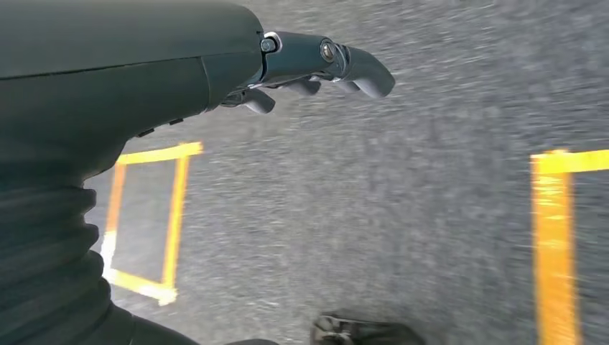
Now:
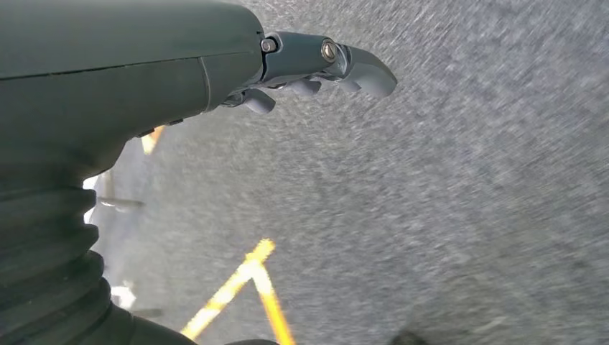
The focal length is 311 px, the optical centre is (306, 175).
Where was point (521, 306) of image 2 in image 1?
[427, 249]
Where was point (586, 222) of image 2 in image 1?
[452, 170]
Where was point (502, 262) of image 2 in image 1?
[406, 219]
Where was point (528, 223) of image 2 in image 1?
[417, 183]
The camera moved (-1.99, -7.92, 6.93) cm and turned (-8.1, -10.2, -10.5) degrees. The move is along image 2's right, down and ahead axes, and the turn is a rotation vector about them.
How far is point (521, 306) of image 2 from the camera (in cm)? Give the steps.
Same point in image 1: (427, 249)
Lens distortion: small
Without the rotation = (427, 249) rotated by (8.1, 10.2, 10.5) degrees = (478, 235)
Disparity in y = 235 - 306 = -71 px
Pixels from centre = 235 - 175 = 60 px
Depth = (focal length · move down - pixels from centre · move ahead) / disparity = (311 · (-7.92) - 60 · 6.93) / (-71) = (-2463.12 - 415.8) / (-71) = -2878.92 / (-71) = 40.5 cm
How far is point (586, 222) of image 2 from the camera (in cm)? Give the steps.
Same point in image 1: (452, 170)
Lens distortion: small
Without the rotation = (452, 170) rotated by (8.1, 10.2, 10.5) degrees = (530, 158)
Disparity in y = 158 - 222 = -64 px
Pixels from centre = 158 - 175 = -17 px
Depth = (focal length · move down - pixels from centre · move ahead) / disparity = (311 · (-7.92) - (-17) · 6.93) / (-64) = (-2463.12 - (-117.81)) / (-64) = -2345.31 / (-64) = 36.6 cm
